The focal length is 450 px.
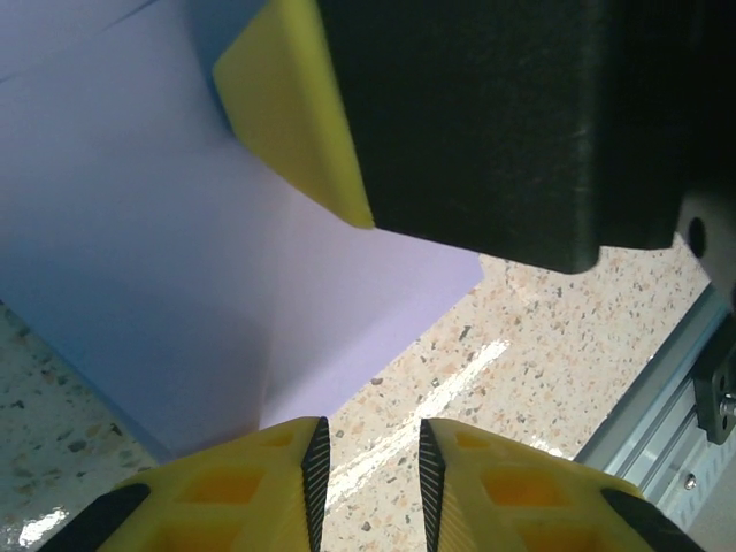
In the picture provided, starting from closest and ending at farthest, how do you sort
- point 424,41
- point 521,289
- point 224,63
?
point 424,41, point 224,63, point 521,289

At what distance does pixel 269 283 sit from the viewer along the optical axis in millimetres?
101

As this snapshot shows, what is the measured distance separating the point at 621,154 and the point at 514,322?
10.0 centimetres

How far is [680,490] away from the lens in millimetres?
274

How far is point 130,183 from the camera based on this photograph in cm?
8.2

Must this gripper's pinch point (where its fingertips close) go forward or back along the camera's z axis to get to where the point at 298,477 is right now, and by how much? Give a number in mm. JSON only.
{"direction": "back", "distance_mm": 27}

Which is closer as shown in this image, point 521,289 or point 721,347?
point 521,289

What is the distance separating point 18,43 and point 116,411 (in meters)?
0.066

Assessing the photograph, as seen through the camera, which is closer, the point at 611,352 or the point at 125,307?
the point at 125,307

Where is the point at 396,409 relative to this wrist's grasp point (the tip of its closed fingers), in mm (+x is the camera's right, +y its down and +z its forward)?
(7, 5, 37)

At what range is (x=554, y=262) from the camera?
0.065 meters

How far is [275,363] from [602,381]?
15.6 cm

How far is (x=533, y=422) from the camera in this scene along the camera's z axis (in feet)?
0.560

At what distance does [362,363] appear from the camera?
12.0 centimetres

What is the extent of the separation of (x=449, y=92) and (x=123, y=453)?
9.1cm

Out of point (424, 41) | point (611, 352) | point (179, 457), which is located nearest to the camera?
point (424, 41)

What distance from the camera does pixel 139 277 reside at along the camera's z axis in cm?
8.6

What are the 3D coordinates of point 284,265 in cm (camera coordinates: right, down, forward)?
(-1.9, -0.2, 10.2)

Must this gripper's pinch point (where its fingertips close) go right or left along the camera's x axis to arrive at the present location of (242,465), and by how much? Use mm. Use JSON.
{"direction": "left", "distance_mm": 21}

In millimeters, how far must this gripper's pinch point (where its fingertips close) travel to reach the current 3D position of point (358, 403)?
29

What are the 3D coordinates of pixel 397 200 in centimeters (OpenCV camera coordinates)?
(0.4, -1.1, 6.6)

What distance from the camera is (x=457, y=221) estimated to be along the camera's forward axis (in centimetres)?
6.6

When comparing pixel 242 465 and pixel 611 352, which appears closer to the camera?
pixel 242 465

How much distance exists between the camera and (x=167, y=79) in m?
0.082

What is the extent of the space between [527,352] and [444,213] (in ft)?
0.367

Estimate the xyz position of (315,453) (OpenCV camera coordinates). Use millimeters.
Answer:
(-9, 31, 78)

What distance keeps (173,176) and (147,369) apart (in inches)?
1.53
